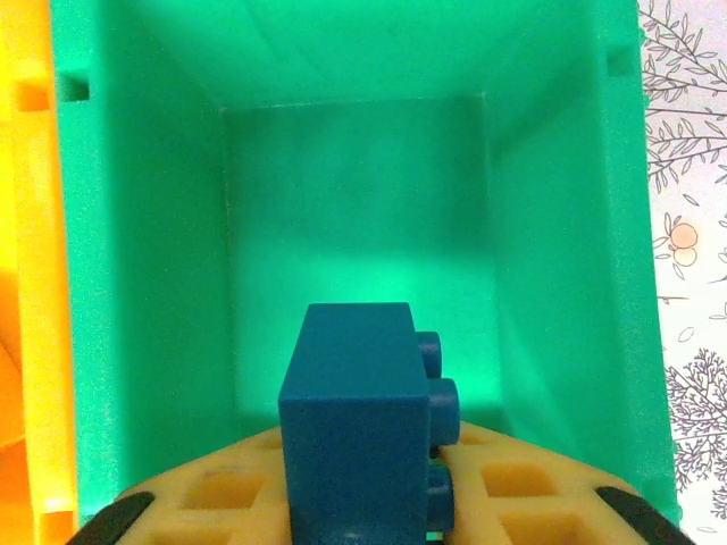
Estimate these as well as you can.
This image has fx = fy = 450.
In the gripper's frame, where vertically is the orange bin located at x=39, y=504 compared with the gripper's line of pointing in m?
Answer:
down by 0.009
how far from the blue lego located at x=365, y=402 are the gripper tips right now
Give it in m.
Answer:
0.040
Is the orange bin sitting left or right of the fingertips?
Answer:
left
What's the camera's distance to the orange bin in m?
Answer:
0.089
